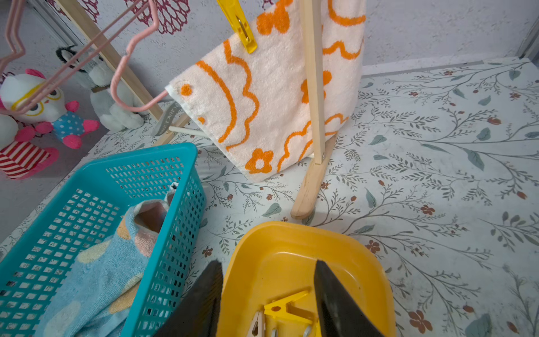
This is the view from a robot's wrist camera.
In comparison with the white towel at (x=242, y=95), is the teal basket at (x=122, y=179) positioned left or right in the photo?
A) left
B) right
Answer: A
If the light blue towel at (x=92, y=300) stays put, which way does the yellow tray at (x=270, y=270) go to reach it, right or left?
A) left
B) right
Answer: A
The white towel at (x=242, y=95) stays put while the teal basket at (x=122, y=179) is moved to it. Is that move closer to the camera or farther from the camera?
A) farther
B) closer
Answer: B
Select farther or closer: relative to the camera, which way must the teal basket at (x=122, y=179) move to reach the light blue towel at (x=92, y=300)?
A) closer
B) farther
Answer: A
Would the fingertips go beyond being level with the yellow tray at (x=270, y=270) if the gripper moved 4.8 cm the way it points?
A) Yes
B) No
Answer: B
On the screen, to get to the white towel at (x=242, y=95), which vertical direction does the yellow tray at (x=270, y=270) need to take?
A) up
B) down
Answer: A
